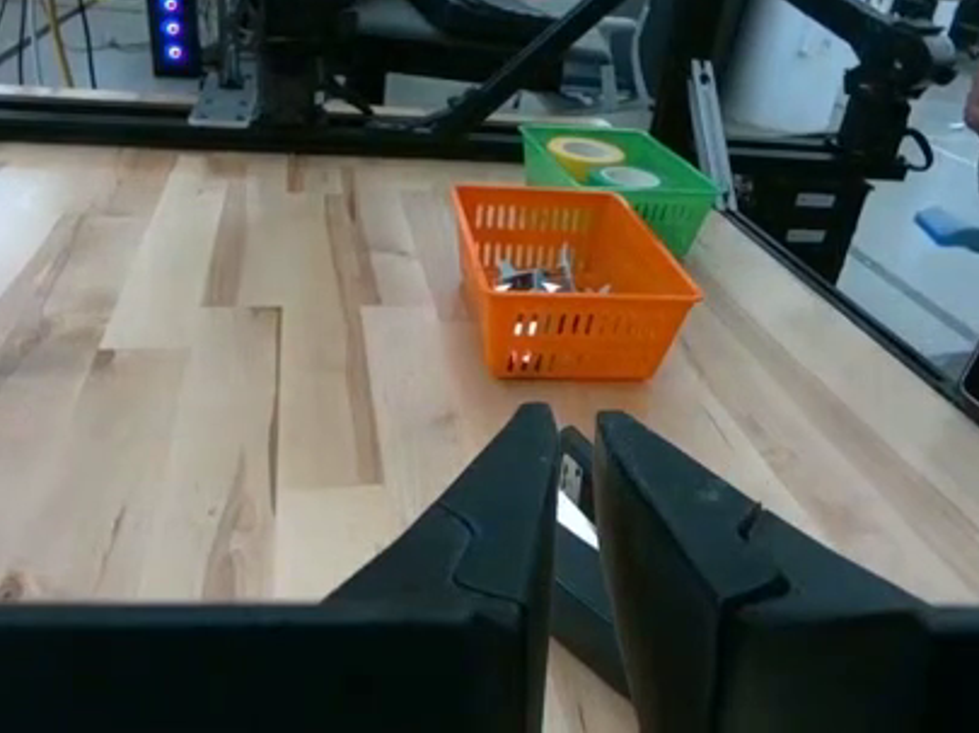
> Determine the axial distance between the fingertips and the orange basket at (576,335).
About 0.264 m
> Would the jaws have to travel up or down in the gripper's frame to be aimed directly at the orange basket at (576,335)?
Down
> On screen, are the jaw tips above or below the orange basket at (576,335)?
Below
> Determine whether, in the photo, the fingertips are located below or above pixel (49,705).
Above
